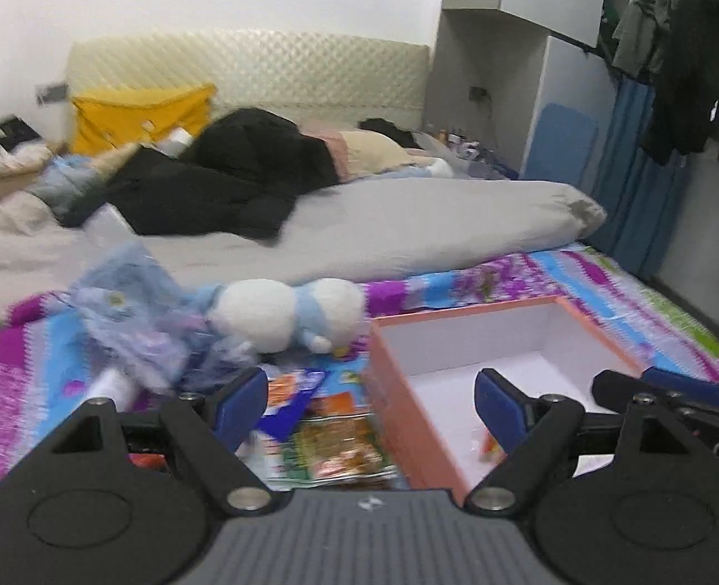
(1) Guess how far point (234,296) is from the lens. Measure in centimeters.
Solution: 57.4 centimeters.
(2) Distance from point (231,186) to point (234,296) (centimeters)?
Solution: 38.2 centimeters.
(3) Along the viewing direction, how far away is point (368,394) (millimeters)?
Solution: 558 millimeters.
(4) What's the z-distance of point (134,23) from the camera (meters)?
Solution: 1.396 meters.
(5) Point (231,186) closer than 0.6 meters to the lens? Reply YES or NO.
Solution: NO.
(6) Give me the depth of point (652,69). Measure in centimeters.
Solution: 121.7 centimeters.
